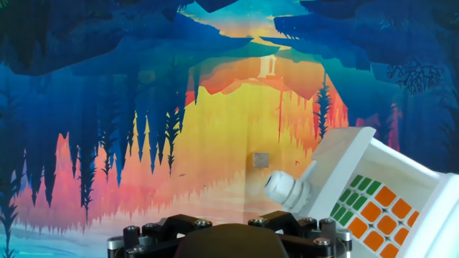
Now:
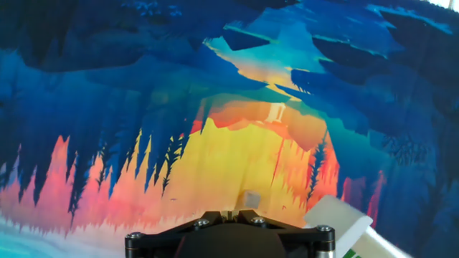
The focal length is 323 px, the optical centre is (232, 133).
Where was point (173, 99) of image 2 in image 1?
[160, 75]
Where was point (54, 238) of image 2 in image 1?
[73, 235]
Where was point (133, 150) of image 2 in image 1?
[132, 133]
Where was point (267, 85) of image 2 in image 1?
[252, 40]
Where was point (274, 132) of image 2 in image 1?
[270, 87]
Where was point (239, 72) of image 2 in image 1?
[220, 33]
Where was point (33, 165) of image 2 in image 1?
[40, 167]
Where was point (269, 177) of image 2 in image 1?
[274, 134]
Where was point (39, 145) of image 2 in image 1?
[42, 147]
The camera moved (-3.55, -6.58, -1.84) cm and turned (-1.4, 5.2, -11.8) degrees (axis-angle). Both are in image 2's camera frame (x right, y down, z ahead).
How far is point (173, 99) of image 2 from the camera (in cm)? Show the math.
Same point in image 1: (160, 75)
Lens distortion: small
With the camera's turn undone = (160, 75) rotated by (1.4, -5.2, 11.8) degrees = (143, 48)
Shift in y = 48 - 99 = -51 px
Pixels from centre = 48 - 133 = -85 px
Depth = (focal length × move down - pixels from centre × move ahead) / shift = (323 × (-6.58) - (-85) × (-1.84)) / (-51) = (-2125.34 - 156.4) / (-51) = -2281.74 / (-51) = 44.7 cm
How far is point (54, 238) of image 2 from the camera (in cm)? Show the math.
Same point in image 1: (73, 235)
Lens distortion: small
With the camera's turn undone = (73, 235) rotated by (1.4, -5.2, 11.8) degrees = (18, 192)
Shift in y = 192 - 238 = -46 px
Pixels from centre = 192 - 133 = 59 px
Depth = (focal length × move down - pixels from centre × move ahead) / shift = (323 × (-6.58) - 59 × (-1.84)) / (-46) = (-2125.34 - (-108.56)) / (-46) = -2016.78 / (-46) = 43.8 cm
